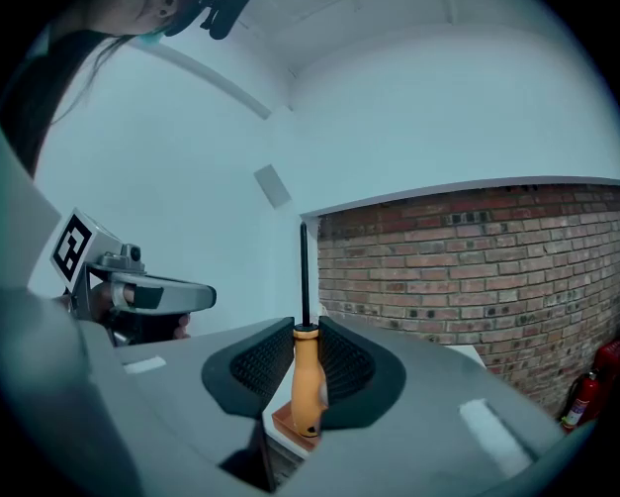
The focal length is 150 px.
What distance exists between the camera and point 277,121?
0.766 m

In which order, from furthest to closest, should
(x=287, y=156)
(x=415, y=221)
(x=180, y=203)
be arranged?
(x=287, y=156), (x=415, y=221), (x=180, y=203)

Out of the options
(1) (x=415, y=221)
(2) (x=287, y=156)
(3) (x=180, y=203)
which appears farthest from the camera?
(2) (x=287, y=156)

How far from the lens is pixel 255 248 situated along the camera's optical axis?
0.746 meters

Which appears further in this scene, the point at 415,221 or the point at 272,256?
the point at 272,256

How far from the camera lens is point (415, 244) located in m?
0.603

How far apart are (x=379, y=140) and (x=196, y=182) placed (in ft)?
2.852

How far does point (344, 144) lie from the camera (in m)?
0.687

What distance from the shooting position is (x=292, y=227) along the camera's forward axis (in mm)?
774

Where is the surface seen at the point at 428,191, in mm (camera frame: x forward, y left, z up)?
(504, -500, 236)

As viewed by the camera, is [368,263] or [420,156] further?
[368,263]

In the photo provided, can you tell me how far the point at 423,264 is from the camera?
0.576 m

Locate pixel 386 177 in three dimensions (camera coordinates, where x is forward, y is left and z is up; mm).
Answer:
(562, -329, 304)

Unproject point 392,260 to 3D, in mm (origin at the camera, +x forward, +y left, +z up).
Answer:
(661, -395, -61)

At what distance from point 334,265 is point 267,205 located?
1.709 feet

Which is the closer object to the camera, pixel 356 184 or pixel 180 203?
pixel 180 203

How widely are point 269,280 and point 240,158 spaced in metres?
0.693

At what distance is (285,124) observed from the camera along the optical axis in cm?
76.2

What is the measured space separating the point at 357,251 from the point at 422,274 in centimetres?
33.6

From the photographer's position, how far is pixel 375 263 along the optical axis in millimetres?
707

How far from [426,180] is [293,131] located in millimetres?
858

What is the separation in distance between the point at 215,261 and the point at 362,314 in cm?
75.5

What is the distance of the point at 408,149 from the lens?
0.505m
